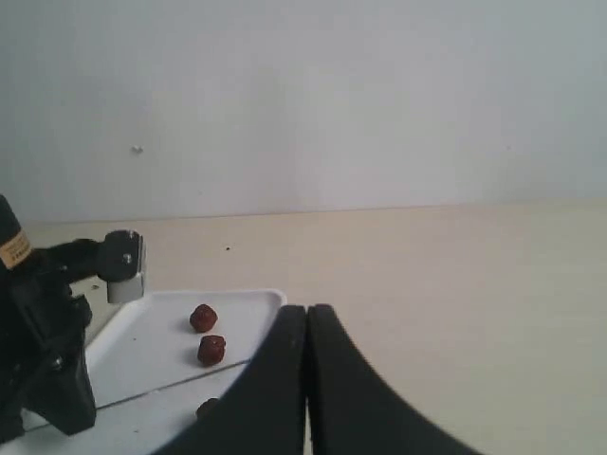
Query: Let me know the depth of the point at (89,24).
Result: 640 millimetres
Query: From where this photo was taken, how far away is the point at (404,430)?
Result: 66 millimetres
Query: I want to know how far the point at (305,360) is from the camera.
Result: 95 millimetres
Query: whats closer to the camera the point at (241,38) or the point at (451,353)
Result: the point at (451,353)
